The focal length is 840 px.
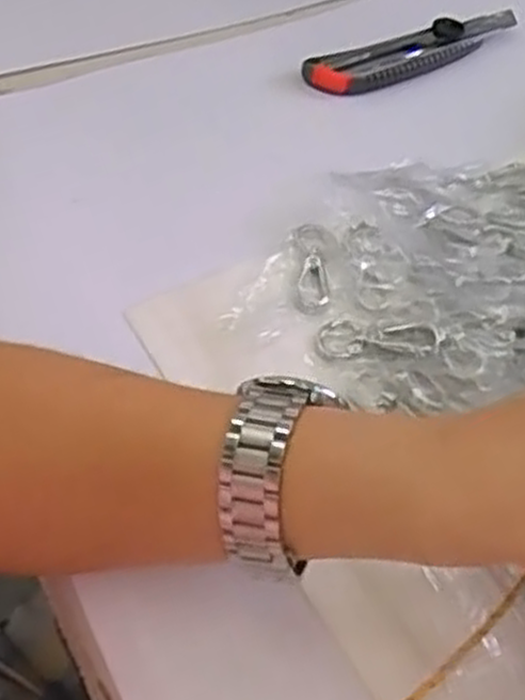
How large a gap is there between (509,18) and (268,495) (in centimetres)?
45.8

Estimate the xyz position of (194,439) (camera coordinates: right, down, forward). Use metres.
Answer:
(-0.024, 0.030, 0.292)

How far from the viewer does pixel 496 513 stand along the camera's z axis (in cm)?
24.7

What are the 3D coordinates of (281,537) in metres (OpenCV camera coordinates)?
(0.006, 0.059, 0.279)

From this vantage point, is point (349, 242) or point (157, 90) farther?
point (157, 90)

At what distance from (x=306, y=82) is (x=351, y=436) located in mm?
338

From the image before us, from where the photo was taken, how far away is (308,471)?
0.878ft

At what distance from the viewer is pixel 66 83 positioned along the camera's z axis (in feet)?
1.65

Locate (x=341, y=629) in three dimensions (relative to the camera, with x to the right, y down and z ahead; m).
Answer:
(0.029, 0.103, 0.327)

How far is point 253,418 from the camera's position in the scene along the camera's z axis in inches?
10.97

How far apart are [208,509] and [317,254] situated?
0.18 m

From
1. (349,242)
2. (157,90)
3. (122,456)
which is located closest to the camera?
(122,456)

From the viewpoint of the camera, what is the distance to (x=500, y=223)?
0.46 metres

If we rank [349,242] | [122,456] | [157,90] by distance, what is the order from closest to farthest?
[122,456] < [349,242] < [157,90]

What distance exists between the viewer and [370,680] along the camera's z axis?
12.67 inches

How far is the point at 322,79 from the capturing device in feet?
1.71

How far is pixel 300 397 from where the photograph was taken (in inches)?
11.34

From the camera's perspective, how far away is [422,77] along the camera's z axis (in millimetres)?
548

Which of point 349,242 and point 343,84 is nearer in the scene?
point 349,242

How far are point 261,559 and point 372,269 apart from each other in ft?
0.64

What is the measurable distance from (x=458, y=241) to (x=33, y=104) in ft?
0.88
